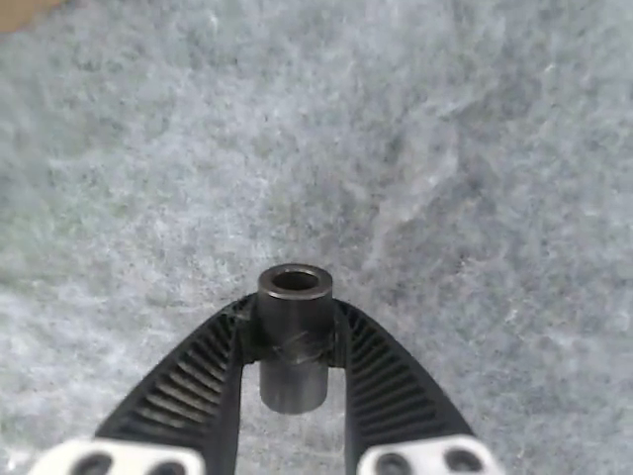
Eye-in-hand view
Q: Estimate the depth separation of the spot at (44, 253) relative to the dark metal sleeve located at (294, 336). Measure in inches.
A: About 1.1 inches.
Q: Estimate the depth separation of the spot at (363, 317) relative to the spot at (167, 366). Measure in inches.
A: About 0.8 inches.
Q: Estimate the depth separation of the spot at (226, 194) relative to the spot at (296, 336). Measure in inches.
A: About 0.9 inches.
Q: Guess how far the spot at (88, 86) is from the lens. Measure in inches.
A: About 5.0 inches.
Q: I want to know how far the spot at (296, 336) is from the spot at (363, 317). Measure in inches.
A: About 0.7 inches.
Q: Less than 2 inches between the lens and the spot at (271, 120)? Return a boolean.
A: False
Q: Give the 3D distance separating the dark metal sleeve located at (294, 336) and the spot at (226, 194). Measure in inches.
A: About 1.9 inches.
